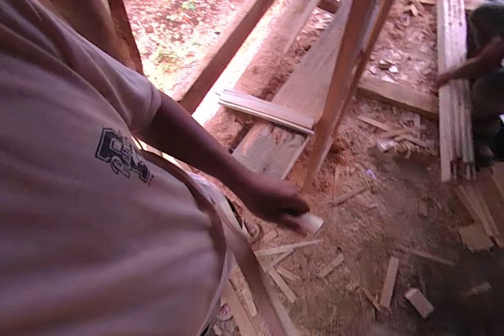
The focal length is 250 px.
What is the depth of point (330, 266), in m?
1.199
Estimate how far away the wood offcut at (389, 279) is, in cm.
117.5
